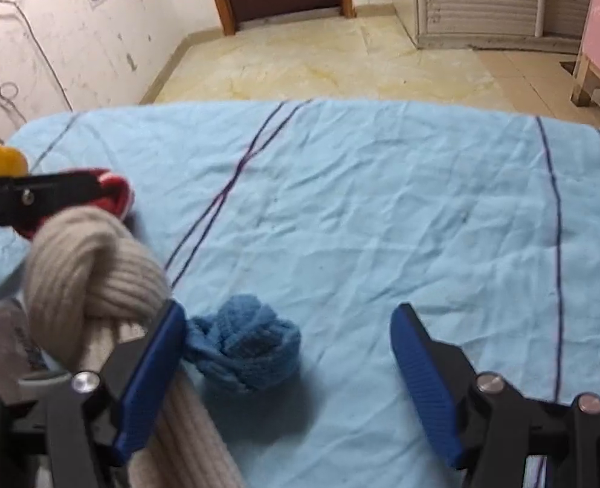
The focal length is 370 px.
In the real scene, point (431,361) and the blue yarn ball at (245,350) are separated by 5.5 centimeters, point to point.
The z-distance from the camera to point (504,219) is 15.0 centimeters.
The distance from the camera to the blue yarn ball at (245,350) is 11.0 centimeters.
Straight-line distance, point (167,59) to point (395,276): 236.9 centimeters.
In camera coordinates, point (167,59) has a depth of 202.1 centimeters.
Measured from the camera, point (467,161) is 17.1 centimeters away.
